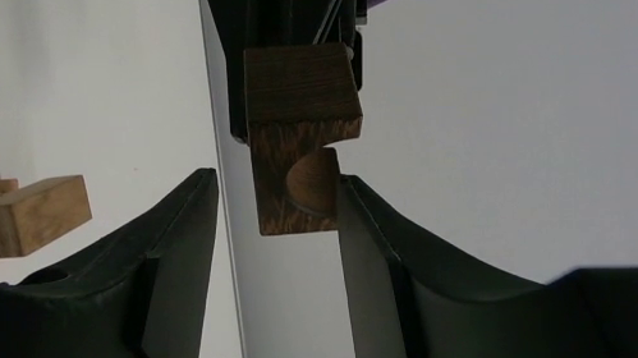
Query: If you sort the dark brown notched block at (302,92) and the mid-brown block at (23,220) by x ascending, which is at index 0, the mid-brown block at (23,220) or the dark brown notched block at (302,92)?
Result: the mid-brown block
Query: Which vertical rule-of-thirds line is the mid-brown block at (23,220) nearer to: right or left?
Result: left
